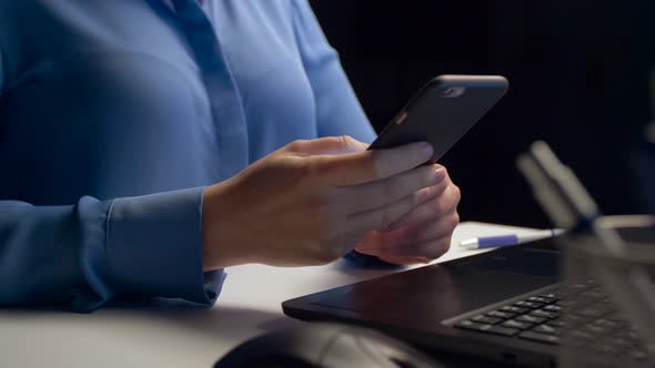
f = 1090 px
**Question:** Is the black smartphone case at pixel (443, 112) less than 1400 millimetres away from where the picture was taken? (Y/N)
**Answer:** Y

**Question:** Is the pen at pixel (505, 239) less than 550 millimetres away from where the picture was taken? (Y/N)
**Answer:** N

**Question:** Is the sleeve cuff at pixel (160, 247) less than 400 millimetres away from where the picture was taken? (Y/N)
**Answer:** N

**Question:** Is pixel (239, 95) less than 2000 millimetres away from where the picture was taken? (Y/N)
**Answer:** Y

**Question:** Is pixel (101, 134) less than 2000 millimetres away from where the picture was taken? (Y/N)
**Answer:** Y

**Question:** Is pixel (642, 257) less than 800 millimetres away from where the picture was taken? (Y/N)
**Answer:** Y

